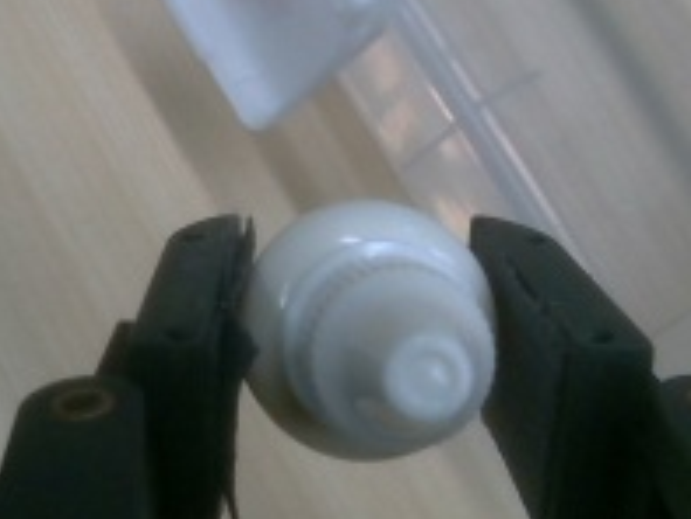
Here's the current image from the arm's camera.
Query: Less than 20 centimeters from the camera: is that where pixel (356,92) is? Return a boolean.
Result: false
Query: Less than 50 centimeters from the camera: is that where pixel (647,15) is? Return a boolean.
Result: true
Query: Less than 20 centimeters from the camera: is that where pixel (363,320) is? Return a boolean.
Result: true
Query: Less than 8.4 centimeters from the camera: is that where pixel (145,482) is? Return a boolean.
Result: true
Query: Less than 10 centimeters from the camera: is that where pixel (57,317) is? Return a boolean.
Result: false
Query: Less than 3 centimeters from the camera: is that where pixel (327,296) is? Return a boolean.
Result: false
